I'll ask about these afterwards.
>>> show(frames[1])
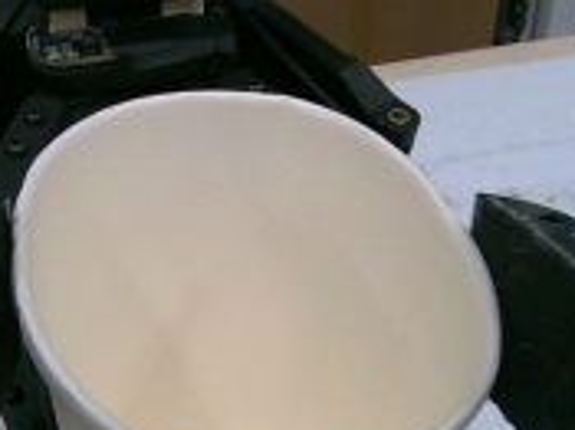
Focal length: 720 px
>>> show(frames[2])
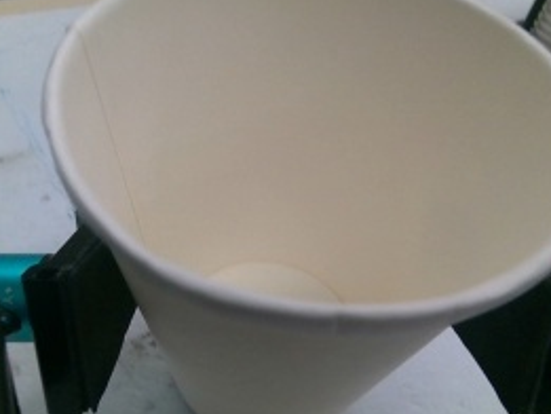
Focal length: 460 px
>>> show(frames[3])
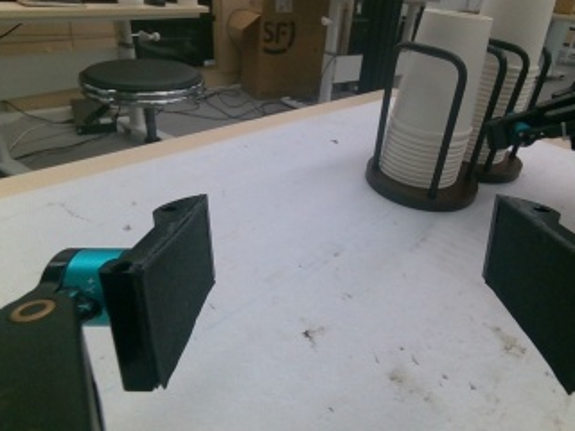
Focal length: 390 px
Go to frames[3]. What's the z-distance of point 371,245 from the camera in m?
0.288
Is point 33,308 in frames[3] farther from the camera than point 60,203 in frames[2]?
nope
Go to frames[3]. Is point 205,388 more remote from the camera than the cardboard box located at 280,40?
nope
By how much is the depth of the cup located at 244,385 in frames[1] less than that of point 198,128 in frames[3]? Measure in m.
1.998
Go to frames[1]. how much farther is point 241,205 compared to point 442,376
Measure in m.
0.021
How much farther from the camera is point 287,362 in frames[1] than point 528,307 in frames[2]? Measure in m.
0.054
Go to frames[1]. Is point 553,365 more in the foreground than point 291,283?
yep
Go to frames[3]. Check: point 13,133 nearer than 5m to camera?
yep
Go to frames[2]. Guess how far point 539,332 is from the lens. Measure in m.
0.074
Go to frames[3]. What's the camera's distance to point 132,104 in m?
1.010
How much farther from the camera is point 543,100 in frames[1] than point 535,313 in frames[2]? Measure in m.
0.448
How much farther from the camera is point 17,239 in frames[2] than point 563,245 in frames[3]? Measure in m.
0.075
